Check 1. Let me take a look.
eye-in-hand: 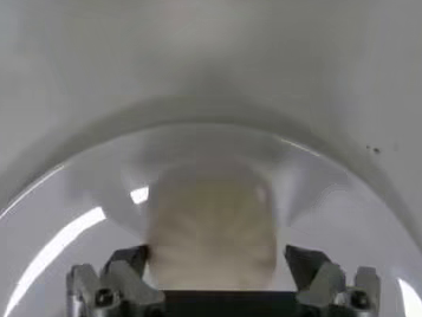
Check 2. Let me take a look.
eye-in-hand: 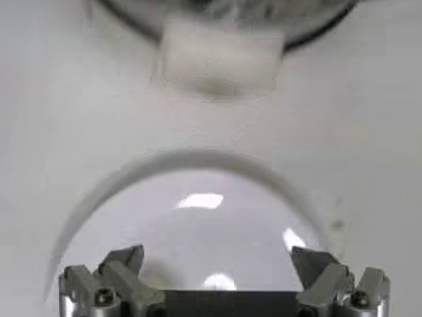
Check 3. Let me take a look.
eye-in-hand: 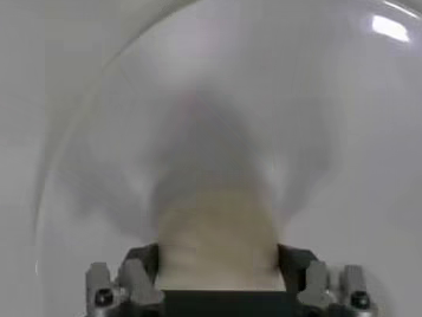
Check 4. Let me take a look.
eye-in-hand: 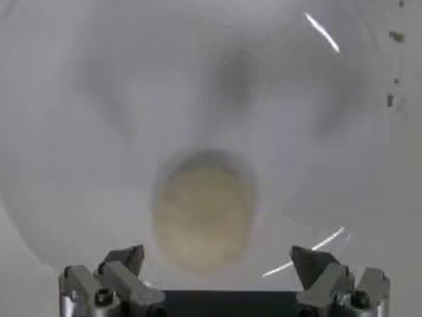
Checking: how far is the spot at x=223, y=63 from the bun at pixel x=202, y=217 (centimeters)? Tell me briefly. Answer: Roughly 13.0 cm.
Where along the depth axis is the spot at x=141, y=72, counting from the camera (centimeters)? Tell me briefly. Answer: Around 31.1 cm.
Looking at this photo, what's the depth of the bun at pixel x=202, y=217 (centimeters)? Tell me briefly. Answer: The bun at pixel x=202, y=217 sits about 32.5 cm away.
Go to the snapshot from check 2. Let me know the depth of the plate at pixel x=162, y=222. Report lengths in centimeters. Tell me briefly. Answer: 41.4 cm from the camera.
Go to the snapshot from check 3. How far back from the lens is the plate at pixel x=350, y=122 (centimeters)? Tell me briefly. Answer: Looks like 25.7 cm.
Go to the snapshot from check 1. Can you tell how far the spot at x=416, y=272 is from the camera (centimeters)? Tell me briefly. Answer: 26.3 cm from the camera.
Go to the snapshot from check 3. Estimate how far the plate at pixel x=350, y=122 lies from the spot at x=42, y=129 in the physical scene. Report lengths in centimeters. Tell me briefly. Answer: approx 19.6 cm
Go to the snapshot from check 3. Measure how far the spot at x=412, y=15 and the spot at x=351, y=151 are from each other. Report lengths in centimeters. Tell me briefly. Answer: Roughly 9.2 cm.
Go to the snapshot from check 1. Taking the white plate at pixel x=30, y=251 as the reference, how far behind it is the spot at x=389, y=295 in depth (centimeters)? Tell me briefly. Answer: Something like 3.5 cm.
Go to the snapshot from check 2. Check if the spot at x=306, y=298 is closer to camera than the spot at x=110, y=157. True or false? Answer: True
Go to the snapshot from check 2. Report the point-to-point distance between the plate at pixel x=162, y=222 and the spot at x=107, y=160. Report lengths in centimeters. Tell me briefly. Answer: approx 8.9 cm
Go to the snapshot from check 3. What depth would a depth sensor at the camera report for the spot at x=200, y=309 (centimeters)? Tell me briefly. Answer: It's 15.1 cm away.
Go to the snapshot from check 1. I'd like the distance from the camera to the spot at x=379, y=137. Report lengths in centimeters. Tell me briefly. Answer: Roughly 26.9 cm from the viewpoint.
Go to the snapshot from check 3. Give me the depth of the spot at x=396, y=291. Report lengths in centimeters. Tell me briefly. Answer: About 26.2 cm.
